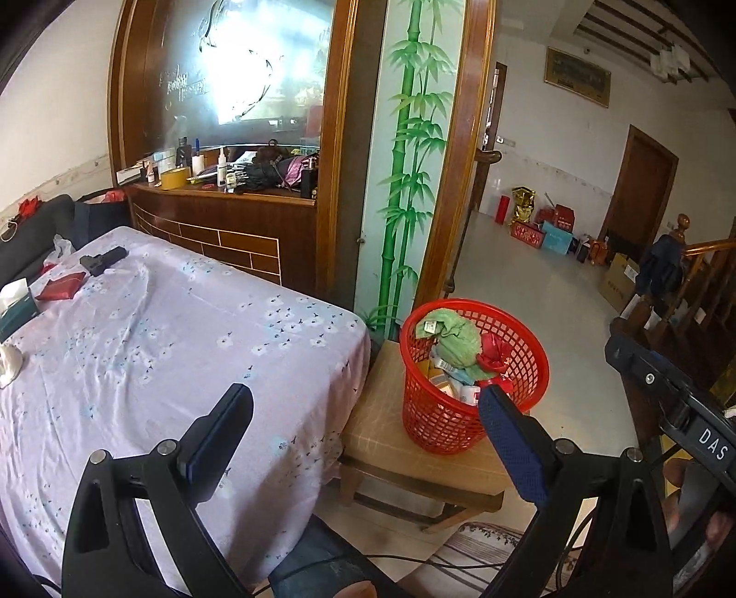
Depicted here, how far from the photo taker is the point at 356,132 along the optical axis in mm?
518

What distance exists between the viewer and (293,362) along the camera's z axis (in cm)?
33.5

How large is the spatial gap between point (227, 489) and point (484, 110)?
633 mm

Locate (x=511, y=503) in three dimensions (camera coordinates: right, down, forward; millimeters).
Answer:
(535, 727, 749)

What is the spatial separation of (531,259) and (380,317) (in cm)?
253.0

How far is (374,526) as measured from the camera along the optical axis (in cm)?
73.6

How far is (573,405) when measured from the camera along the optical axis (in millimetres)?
1192

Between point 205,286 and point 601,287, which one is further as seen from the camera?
point 601,287

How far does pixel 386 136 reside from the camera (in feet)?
1.84

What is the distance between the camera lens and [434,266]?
0.54 metres

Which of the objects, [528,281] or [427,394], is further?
[528,281]

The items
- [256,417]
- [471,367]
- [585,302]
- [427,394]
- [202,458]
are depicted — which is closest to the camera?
[202,458]

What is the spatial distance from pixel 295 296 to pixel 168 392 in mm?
242

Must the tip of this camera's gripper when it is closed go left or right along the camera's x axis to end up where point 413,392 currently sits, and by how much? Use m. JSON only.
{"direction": "right", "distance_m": 0.060}

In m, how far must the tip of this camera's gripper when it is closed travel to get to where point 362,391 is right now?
0.37

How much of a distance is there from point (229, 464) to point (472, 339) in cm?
34.9

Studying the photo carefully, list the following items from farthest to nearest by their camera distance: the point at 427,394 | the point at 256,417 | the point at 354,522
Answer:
the point at 354,522 → the point at 427,394 → the point at 256,417

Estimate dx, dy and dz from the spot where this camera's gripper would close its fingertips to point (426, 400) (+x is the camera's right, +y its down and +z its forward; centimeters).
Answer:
(6.9, 7.4, 17.8)

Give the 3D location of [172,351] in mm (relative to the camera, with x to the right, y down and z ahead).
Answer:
(-266, 62, 318)

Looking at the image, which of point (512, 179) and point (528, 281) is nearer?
point (528, 281)

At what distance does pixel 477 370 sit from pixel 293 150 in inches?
27.19

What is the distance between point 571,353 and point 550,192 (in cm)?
257.4

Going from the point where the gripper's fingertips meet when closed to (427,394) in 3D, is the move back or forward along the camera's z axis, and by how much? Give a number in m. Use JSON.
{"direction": "forward", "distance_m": 0.164}

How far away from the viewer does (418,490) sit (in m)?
0.47

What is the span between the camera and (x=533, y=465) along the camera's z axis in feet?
0.20

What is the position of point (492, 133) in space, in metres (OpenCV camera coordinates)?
(1.666, -2.287, 2.958)

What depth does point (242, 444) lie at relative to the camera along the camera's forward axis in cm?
23.9
